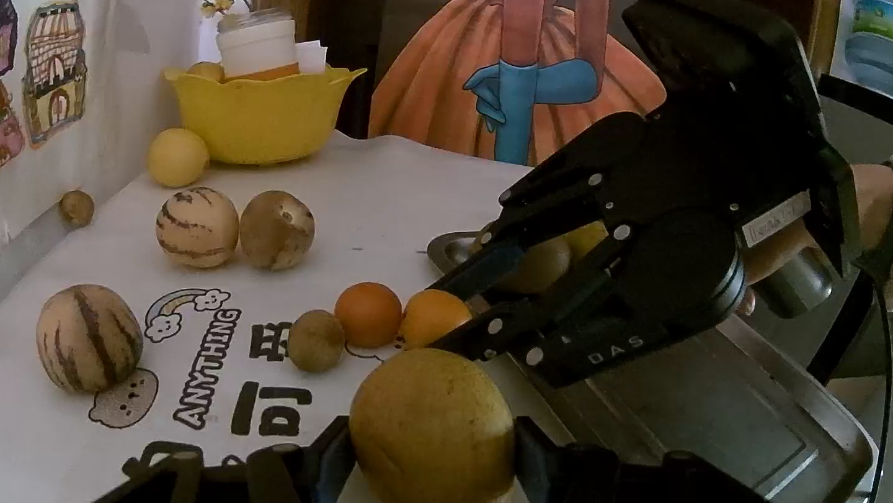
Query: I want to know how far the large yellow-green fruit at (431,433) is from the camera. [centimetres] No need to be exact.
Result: 13 centimetres
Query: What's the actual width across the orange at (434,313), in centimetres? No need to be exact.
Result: 3 centimetres
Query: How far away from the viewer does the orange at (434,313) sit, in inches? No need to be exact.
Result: 8 inches
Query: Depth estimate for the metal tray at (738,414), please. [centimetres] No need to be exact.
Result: 22 centimetres
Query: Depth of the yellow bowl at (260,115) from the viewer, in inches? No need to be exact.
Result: 15 inches
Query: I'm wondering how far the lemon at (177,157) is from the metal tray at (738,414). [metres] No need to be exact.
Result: 0.47 metres
